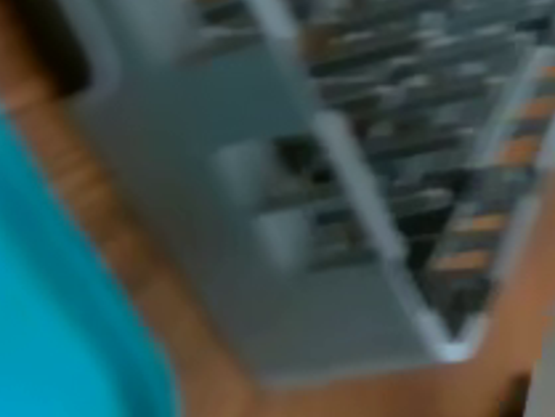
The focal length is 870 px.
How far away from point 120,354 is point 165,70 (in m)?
0.11

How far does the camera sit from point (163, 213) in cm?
37.7

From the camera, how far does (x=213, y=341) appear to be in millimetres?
407

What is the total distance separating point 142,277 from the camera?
1.249 feet

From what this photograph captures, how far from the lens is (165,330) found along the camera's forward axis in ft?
1.27

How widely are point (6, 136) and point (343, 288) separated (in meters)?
0.13

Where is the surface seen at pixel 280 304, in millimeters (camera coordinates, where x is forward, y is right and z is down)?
(381, 2, 41)

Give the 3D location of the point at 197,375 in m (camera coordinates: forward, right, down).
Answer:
(0.396, -0.033, 0.074)

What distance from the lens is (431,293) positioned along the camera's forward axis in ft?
1.31

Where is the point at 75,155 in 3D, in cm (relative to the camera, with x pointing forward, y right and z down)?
(36.5, -7.4, -1.9)

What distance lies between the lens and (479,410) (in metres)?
0.59

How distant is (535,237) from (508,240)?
0.29m

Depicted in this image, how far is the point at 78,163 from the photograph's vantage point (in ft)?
1.20

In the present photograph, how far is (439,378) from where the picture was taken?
552 millimetres

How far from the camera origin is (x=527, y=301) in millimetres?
678
